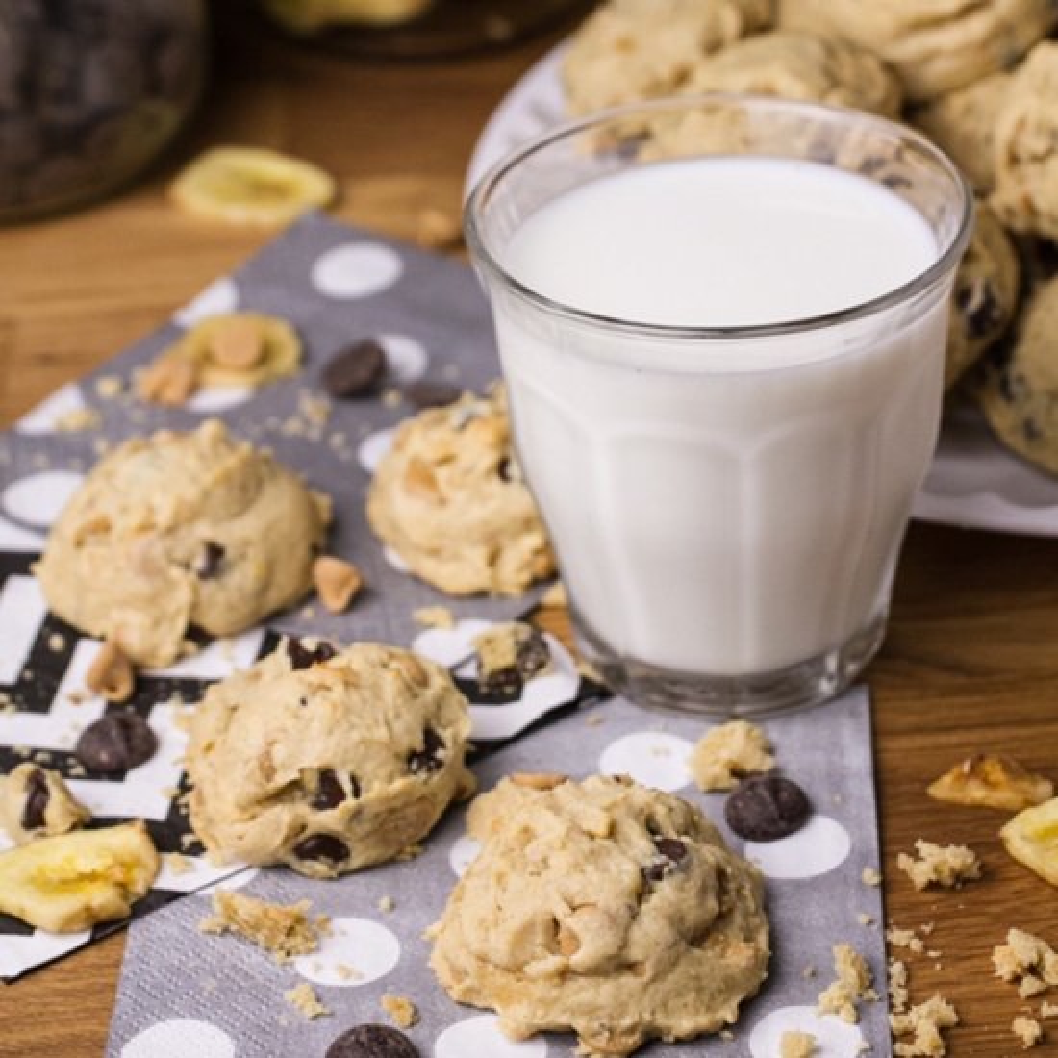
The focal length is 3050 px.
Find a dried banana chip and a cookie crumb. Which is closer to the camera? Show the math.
Dried banana chip: at (251, 187), depth ≈ 65.1 cm
Cookie crumb: at (266, 924), depth ≈ 46.3 cm
Comparison: 46.3 < 65.1
Closer to the camera: cookie crumb
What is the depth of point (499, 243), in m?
0.490
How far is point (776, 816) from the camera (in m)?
0.479
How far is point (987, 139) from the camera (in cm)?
53.8
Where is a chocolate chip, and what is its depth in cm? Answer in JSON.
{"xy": [116, 743], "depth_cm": 49.4}
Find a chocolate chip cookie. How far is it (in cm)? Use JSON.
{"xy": [181, 543], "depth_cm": 51.8}
